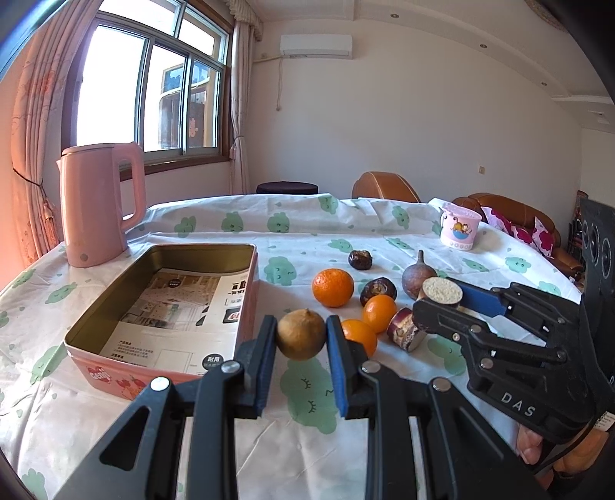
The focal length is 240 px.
the round tan-brown fruit at (302,330) breadth: 23 millimetres
the round tan-brown fruit at (302,330) camera distance: 103 millimetres
real distance the round tan-brown fruit at (302,330) to the pink cup at (457,221): 481 millimetres
